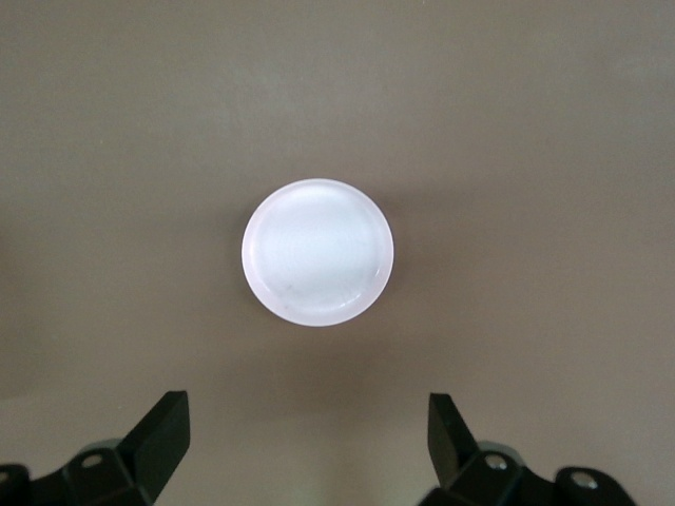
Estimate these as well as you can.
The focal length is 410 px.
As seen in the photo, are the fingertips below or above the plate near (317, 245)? below
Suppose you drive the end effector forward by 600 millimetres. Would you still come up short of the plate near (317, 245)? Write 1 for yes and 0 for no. 0
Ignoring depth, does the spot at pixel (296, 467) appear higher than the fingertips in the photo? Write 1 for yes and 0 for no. 0
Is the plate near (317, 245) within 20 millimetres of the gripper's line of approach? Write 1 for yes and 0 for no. 0
